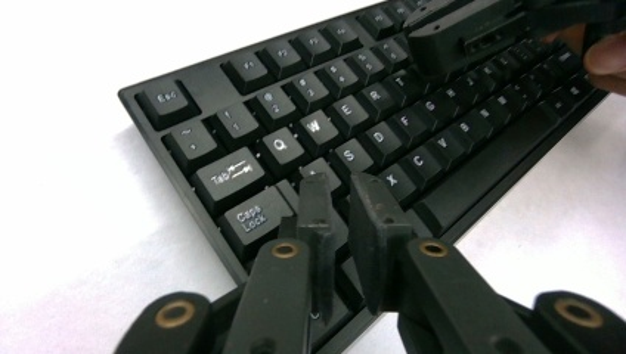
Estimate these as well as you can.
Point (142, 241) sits 11.9 centimetres from the camera.
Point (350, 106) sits 14.6 centimetres from the camera.
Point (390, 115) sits 15.7 centimetres from the camera.
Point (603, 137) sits 21.9 centimetres from the camera.
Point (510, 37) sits 13.3 centimetres from the camera.
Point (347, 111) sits 14.5 centimetres from the camera.
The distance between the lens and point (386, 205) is 8.0 centimetres.
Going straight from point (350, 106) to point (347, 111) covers 0.3 centimetres.
